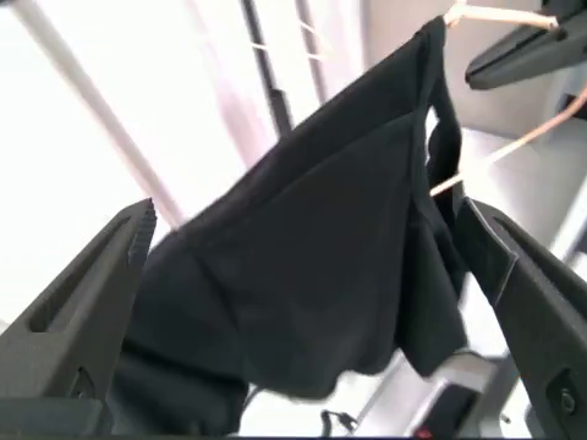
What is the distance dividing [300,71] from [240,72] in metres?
0.26

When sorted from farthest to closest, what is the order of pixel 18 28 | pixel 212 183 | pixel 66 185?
pixel 212 183
pixel 66 185
pixel 18 28

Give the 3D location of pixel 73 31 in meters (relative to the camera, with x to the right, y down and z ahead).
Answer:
(-0.447, -0.386, 0.787)

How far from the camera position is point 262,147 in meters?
1.28

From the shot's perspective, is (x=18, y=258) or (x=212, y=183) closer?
(x=18, y=258)

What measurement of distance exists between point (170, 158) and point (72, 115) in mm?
283

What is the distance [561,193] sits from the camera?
57.42 inches

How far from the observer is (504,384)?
417mm

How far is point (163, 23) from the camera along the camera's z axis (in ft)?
2.97

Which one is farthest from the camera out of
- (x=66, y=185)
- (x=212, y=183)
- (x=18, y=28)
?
(x=212, y=183)

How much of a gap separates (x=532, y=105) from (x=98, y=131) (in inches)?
59.55

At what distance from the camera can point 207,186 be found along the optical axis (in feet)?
3.99

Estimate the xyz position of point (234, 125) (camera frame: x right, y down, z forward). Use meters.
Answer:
(-0.175, -0.280, 1.172)

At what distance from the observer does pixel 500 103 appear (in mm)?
1612

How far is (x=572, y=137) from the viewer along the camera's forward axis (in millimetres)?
1618

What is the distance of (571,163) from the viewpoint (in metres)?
1.54

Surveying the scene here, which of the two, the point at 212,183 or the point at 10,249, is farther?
the point at 212,183

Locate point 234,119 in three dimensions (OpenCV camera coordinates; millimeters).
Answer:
(-174, -296, 1163)

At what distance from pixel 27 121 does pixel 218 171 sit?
1.758ft

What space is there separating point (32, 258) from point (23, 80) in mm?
401

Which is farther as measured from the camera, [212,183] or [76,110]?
[212,183]

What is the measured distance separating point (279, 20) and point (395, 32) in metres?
0.72

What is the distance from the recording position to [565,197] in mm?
1449
